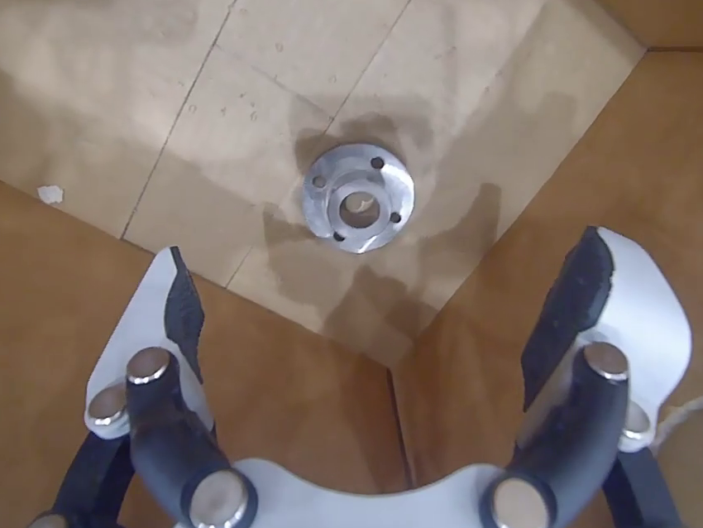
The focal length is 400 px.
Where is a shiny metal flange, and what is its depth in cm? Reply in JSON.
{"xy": [357, 199], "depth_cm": 19.8}
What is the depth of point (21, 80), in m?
0.167
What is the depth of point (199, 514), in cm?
5.4
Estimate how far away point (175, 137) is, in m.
0.183
